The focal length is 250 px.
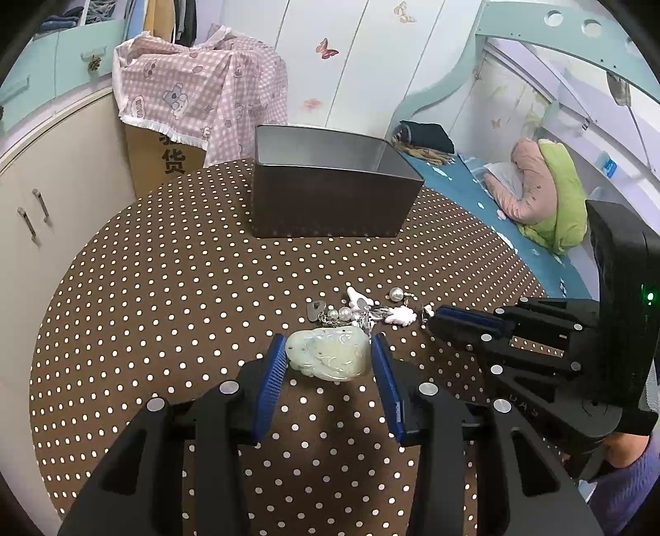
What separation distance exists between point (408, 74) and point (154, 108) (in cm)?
134.5

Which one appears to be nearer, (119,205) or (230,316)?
(230,316)

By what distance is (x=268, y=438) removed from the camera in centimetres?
11.6

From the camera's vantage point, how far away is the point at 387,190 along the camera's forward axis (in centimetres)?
20.2

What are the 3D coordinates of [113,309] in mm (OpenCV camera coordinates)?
(-156, 24, 133)

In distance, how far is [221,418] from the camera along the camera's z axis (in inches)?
2.40

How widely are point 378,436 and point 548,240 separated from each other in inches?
60.41

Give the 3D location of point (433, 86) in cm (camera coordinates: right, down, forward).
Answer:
(62.5, -115.5, 114.0)

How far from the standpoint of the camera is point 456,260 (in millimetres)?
257

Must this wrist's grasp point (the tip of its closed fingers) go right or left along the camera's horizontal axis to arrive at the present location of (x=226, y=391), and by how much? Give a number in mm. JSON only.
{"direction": "left", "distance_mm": 34}

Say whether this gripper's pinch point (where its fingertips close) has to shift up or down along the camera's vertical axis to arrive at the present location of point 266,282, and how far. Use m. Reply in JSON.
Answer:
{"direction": "up", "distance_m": 0.030}

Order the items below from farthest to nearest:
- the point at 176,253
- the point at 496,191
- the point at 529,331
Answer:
1. the point at 496,191
2. the point at 176,253
3. the point at 529,331

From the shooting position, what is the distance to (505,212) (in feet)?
3.774

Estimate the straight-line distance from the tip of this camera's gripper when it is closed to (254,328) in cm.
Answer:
5.6

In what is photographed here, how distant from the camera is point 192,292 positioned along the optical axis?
161 mm

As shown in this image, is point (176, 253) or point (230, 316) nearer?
point (230, 316)

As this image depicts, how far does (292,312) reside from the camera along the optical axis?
0.172m

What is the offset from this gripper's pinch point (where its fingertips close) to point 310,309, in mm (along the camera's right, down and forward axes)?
(-14, -12, 45)

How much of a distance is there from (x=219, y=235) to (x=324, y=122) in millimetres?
1471

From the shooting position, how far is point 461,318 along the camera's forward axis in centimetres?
16.0

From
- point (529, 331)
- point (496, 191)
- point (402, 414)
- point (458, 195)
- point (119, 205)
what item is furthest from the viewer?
point (496, 191)

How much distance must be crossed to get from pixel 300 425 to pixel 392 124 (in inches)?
65.38

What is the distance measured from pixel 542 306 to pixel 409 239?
152mm

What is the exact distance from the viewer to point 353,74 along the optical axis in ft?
3.672

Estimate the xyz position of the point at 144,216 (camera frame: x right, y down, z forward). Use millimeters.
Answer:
(-180, -58, 193)

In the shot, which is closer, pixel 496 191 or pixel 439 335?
pixel 439 335
